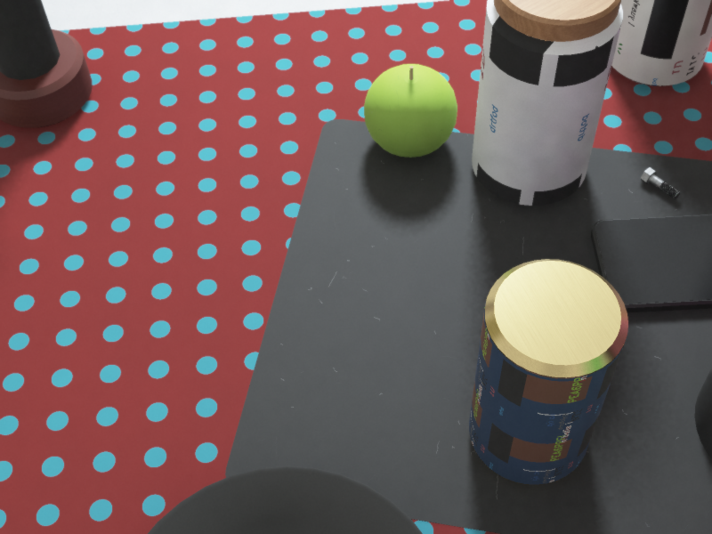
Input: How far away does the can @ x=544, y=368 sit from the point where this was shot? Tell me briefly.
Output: Maybe 44 cm.
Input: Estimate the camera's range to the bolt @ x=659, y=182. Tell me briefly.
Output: 66 cm.
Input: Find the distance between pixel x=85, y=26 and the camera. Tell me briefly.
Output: 189 cm, roughly.
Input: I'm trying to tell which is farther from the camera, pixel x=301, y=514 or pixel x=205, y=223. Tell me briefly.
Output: Pixel x=205, y=223, it's more distant.
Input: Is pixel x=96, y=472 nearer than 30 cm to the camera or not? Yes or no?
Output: No
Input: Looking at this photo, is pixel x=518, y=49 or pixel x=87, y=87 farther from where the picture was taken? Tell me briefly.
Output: Pixel x=87, y=87 is farther.
